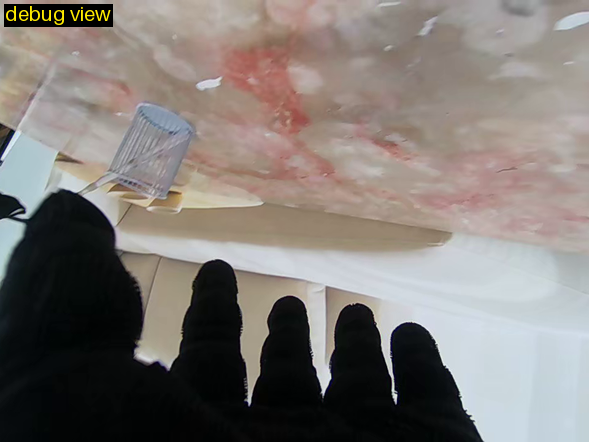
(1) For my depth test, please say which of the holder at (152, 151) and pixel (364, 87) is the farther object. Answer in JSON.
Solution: {"estimate": "holder at (152, 151)"}
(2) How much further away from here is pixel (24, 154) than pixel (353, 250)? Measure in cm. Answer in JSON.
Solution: {"estimate_cm": 76.2}
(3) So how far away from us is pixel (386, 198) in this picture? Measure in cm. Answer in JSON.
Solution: {"estimate_cm": 48.6}
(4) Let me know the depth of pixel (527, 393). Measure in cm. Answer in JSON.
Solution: {"estimate_cm": 42.5}
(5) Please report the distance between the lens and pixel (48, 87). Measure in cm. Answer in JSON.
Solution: {"estimate_cm": 45.0}
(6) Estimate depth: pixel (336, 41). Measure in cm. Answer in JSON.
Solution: {"estimate_cm": 23.3}
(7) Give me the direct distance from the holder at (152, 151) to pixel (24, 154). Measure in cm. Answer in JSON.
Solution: {"estimate_cm": 132.9}
